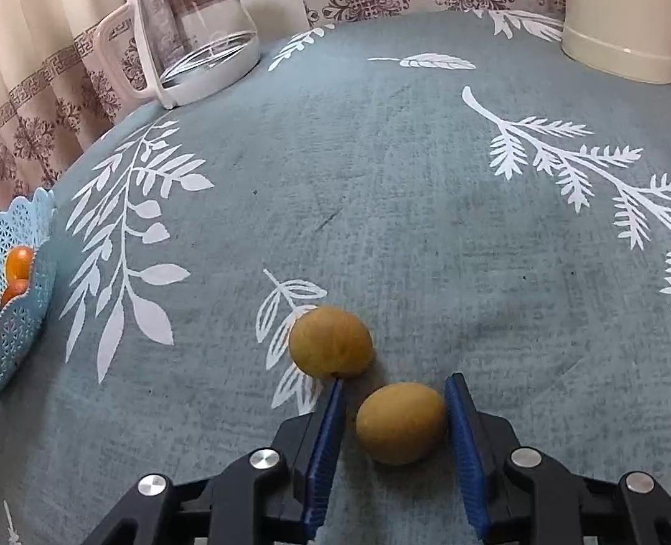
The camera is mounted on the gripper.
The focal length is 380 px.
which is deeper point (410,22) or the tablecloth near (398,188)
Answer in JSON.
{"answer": "point (410,22)"}

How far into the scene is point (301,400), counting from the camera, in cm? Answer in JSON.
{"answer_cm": 13.5}

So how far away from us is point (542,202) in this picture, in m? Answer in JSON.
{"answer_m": 0.160}

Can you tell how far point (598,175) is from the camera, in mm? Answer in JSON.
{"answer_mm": 162}

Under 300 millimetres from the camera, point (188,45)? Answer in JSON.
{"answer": false}

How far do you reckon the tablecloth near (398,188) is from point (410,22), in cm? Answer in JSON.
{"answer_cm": 34.5}

